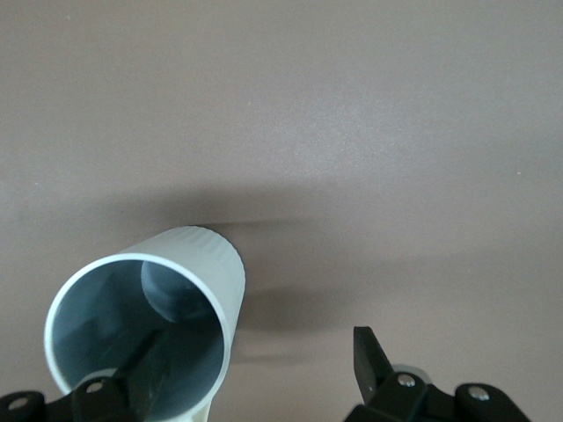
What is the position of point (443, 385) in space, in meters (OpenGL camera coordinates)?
(0.118, -0.128, -0.249)

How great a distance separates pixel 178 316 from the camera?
24.4 cm

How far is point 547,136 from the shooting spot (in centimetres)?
22.6

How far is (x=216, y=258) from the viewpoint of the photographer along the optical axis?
7.61 inches

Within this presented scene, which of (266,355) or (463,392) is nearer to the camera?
(463,392)

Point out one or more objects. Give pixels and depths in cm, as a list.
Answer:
- cup (211,265): 18.0 cm

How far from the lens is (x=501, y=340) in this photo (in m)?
0.244

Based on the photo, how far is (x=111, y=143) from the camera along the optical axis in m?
0.229

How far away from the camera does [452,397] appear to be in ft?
0.340

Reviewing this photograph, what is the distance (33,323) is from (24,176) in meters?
0.106

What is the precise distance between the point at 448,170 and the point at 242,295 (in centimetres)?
16.1

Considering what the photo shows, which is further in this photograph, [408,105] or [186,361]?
[408,105]

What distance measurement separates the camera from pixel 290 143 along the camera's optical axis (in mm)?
228

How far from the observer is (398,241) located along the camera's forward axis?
0.236 meters

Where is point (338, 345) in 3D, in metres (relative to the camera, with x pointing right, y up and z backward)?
(0.039, -0.096, -0.245)

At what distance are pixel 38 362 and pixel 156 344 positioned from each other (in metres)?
0.180

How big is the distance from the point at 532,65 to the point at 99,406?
291mm

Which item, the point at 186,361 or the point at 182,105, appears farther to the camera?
the point at 182,105
